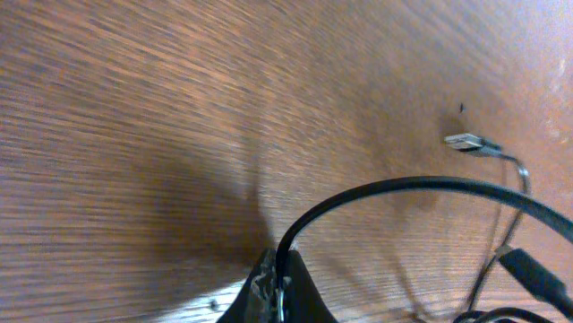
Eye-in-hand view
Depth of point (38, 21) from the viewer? 0.063 metres
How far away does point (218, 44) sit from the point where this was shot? 0.085 metres
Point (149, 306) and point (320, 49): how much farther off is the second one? 0.023 metres
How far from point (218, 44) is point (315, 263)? 0.085 metres
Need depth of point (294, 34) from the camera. 0.098 metres
